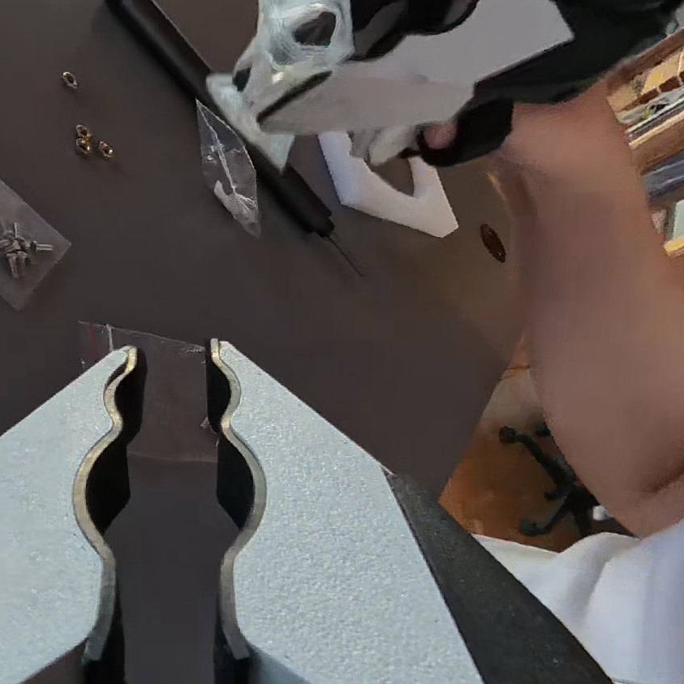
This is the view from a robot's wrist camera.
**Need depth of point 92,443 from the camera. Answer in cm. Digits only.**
9.5

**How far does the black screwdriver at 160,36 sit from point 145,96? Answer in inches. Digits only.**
1.3

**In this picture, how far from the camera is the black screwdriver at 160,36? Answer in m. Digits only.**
0.319

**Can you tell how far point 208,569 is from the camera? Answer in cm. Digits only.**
22.1

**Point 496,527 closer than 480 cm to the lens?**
yes

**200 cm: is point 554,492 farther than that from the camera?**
yes

